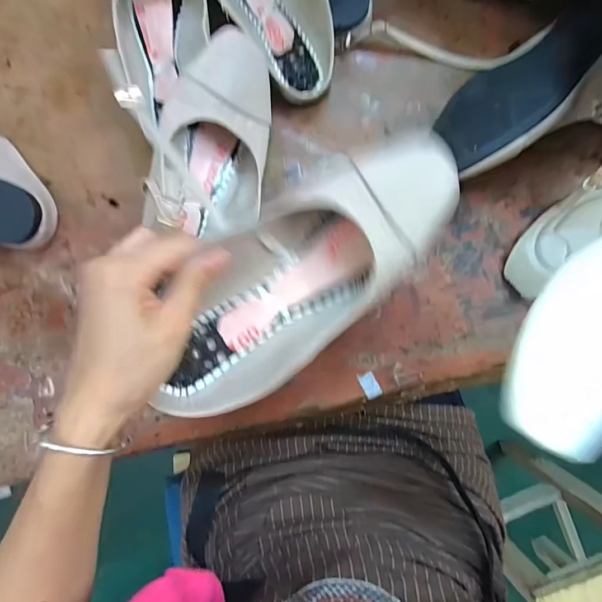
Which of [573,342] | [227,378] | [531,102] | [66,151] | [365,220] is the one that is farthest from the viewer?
[66,151]

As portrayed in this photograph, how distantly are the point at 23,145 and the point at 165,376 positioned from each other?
0.322m

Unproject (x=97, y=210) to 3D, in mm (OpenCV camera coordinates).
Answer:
(-202, -90, 387)

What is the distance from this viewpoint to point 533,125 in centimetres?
32.1

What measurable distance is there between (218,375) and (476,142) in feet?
0.927

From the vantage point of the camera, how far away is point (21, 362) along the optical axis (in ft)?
1.245

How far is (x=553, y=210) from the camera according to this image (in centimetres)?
38.4

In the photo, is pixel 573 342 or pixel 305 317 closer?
pixel 573 342

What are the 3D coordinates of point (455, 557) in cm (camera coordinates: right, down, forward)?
(14.3, 23.9, 36.4)

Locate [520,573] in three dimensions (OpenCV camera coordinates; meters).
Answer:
(0.345, 0.428, 0.614)

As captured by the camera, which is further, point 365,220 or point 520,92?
point 520,92

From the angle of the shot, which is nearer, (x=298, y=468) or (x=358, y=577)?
(x=358, y=577)

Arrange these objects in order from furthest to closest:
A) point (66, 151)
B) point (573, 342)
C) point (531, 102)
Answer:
point (66, 151), point (531, 102), point (573, 342)

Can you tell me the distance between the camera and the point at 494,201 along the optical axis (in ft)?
1.286

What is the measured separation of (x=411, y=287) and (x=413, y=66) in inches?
8.86

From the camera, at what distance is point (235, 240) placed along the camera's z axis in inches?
9.52

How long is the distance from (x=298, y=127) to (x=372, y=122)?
7.6 cm

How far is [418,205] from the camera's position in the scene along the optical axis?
253 millimetres

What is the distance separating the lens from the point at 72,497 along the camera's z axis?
221mm

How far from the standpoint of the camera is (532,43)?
0.362 meters

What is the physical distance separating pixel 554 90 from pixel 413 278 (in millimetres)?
193

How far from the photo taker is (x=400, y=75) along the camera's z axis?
0.397 meters

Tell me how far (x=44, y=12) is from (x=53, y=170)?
0.553 feet
